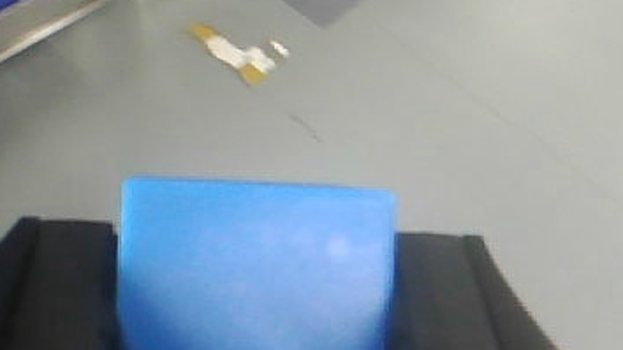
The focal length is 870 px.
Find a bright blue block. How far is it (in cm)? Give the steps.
Position in the image: (256, 284)
Edge pixels: (123, 322), (385, 329)
Span in pixels = √((385 − 123)² + (329 − 322)²) = 262 px
Real span ≈ 3.1 cm
Distance from the camera = focal length × real span ÷ span in pixels = 870 × 3.1 ÷ 262 = 10.3 cm
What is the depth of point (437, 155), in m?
1.08
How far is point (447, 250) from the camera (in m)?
0.11
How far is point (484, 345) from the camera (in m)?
0.09
